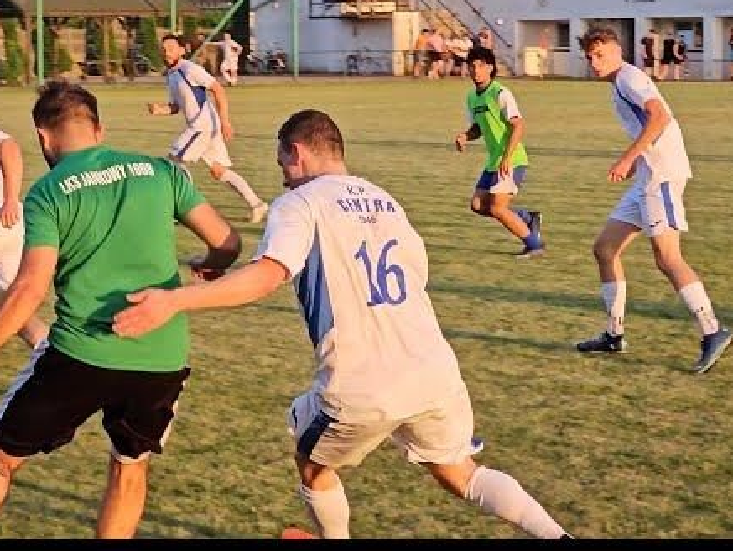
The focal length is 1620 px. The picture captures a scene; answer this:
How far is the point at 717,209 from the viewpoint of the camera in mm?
17728

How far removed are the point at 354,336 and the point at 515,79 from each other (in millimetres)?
53282

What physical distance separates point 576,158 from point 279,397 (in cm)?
1588

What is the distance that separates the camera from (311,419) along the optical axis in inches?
218

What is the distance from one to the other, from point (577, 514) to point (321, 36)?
59.3 meters

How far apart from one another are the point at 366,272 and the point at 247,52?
5742cm

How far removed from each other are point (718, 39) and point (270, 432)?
51660 mm

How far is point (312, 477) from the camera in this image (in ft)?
18.7

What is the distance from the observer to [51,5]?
50.4 m

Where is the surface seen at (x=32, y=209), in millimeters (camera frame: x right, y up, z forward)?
(-1130, 224, 5454)

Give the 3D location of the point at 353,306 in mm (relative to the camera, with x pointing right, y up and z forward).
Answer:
(-45, -103, 5359)

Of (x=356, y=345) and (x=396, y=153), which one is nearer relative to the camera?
(x=356, y=345)

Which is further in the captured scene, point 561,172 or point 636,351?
point 561,172

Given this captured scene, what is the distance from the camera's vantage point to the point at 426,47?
57743mm

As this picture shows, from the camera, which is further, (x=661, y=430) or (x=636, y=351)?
(x=636, y=351)

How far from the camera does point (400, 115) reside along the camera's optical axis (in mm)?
35694

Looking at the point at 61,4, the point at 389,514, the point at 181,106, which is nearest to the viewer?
the point at 389,514

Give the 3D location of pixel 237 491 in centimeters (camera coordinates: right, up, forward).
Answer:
(-56, -93, 698)

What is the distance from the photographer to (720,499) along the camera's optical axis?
6844 millimetres

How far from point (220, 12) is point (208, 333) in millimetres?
48977

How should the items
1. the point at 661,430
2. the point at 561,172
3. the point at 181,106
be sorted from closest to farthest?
1. the point at 661,430
2. the point at 181,106
3. the point at 561,172

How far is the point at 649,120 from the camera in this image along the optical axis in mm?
9331

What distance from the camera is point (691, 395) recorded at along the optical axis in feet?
28.6
